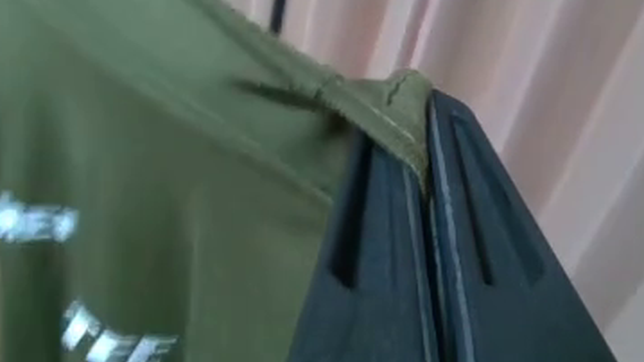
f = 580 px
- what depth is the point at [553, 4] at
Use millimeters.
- 728 mm.
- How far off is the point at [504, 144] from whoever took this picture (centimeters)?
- 87.0 cm.
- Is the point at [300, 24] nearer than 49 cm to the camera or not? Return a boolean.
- False
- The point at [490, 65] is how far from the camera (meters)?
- 0.832 m.
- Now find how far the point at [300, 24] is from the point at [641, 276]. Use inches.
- 27.6 in.
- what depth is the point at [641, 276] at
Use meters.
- 0.825 m.
